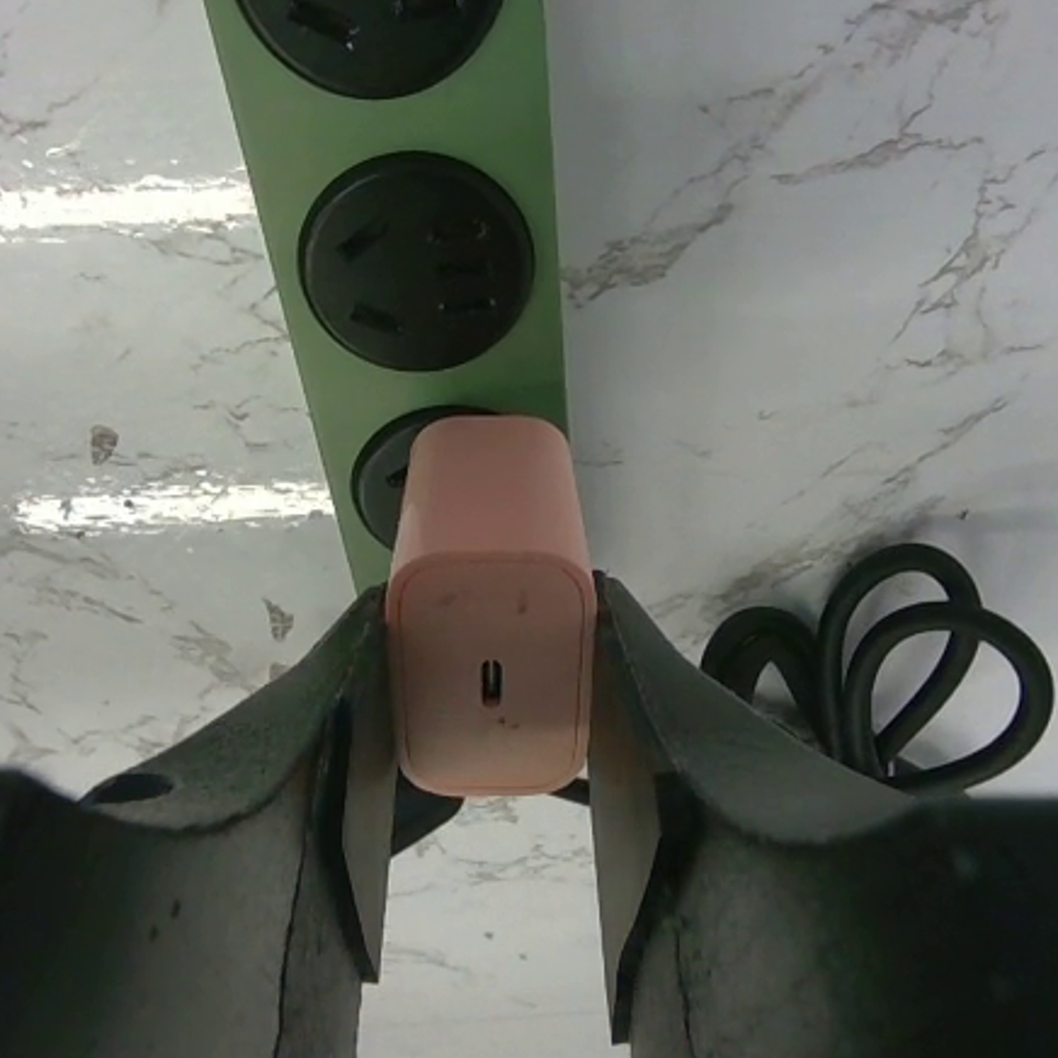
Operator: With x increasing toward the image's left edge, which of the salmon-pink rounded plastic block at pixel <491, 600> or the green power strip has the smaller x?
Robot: The salmon-pink rounded plastic block
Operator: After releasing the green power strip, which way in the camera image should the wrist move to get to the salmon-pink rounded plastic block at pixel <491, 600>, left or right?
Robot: Right
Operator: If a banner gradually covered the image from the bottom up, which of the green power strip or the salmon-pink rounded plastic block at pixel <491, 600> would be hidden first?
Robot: The salmon-pink rounded plastic block
